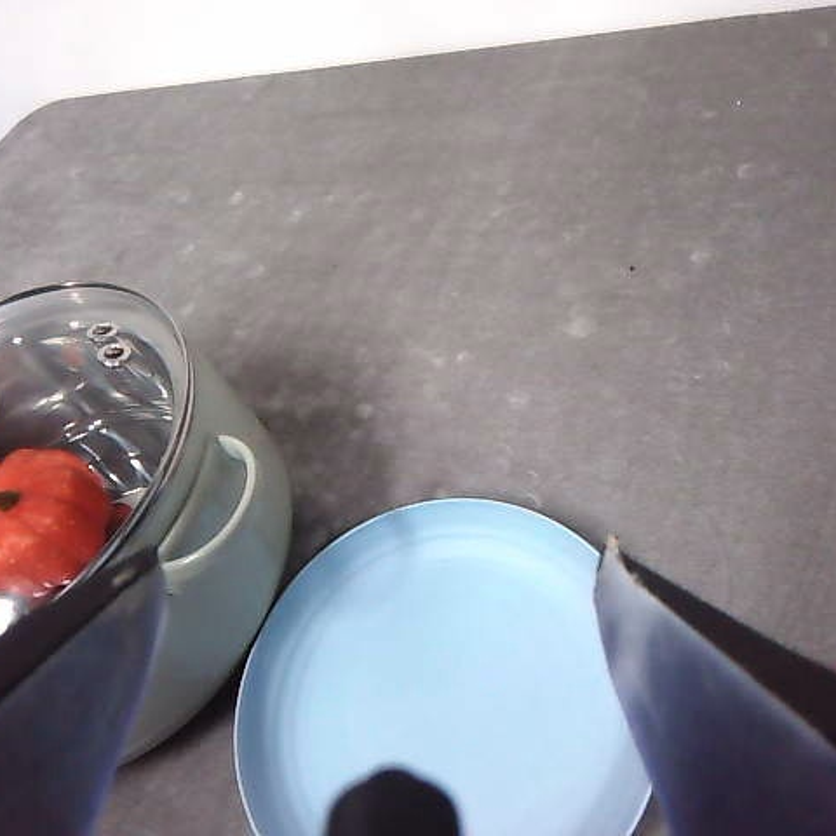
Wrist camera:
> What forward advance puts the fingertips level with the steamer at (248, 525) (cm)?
18.3 cm.
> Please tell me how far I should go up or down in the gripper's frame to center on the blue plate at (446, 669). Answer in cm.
Down by 18.3 cm.
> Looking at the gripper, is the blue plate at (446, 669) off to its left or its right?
Right.
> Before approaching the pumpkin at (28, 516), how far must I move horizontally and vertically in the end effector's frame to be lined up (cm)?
Left by 17.5 cm, down by 11.6 cm.
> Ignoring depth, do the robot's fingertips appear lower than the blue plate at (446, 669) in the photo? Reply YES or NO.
NO.
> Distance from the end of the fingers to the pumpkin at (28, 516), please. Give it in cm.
31.4 cm.
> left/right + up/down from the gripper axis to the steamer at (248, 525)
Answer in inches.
Left by 2.2 in, down by 3.7 in.
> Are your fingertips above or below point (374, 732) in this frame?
Above.
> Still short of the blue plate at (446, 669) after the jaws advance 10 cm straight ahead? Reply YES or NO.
YES.
